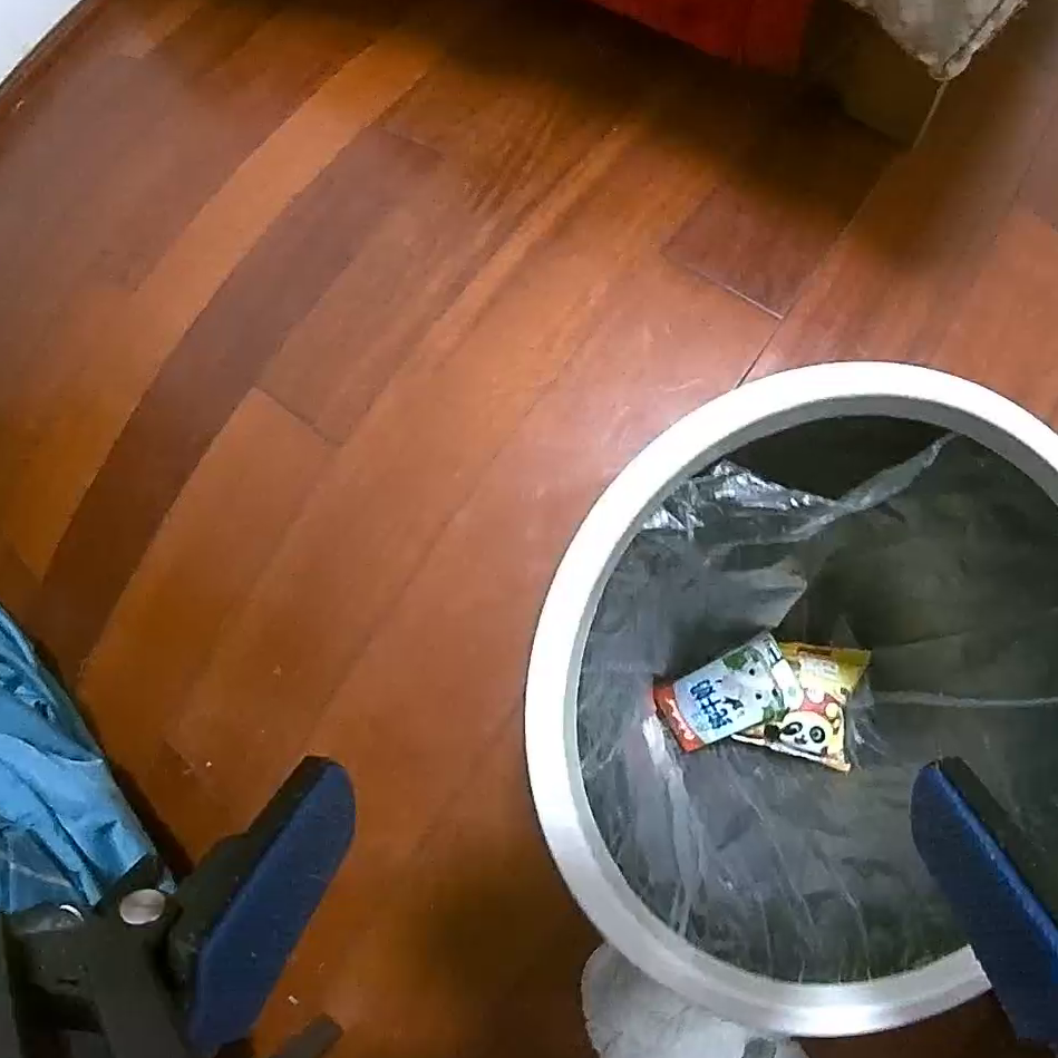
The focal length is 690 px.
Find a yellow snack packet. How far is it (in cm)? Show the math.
Location: (812, 729)
Endpoints: (791, 754), (810, 644)
Size in pixels = √((810 - 791)² + (754 - 644)²) = 112 px
Physical size ≈ 7.4 cm
Depth = focal length × physical size / size in pixels = 690 × 7.4 / 112 = 45.6 cm
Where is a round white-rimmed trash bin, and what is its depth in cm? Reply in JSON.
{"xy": [793, 401], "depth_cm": 22.4}
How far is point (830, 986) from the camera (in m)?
0.214
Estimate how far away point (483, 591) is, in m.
0.496
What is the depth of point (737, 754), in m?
0.437
